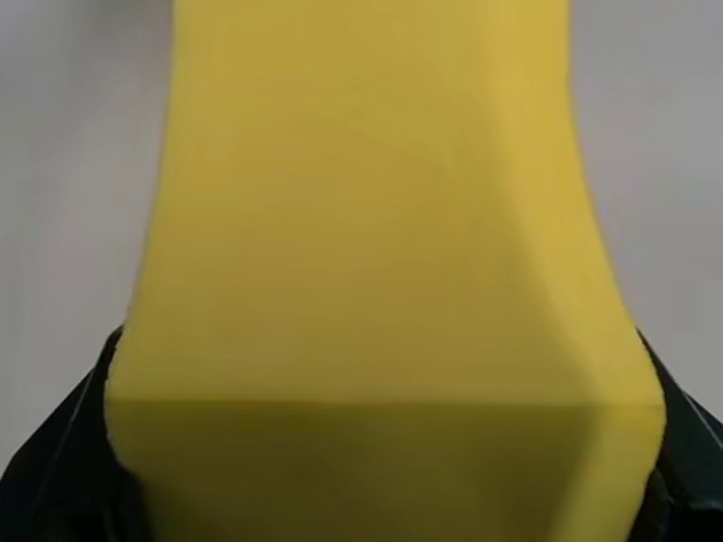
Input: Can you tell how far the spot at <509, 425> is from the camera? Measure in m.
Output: 0.055 metres
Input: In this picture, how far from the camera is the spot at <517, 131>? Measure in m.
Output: 0.063 metres
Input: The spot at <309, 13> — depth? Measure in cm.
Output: 6.3 centimetres
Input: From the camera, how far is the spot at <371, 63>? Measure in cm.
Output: 6.2 centimetres
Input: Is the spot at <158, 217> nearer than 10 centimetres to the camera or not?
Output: yes
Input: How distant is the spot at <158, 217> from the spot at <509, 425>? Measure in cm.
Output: 3.7 centimetres
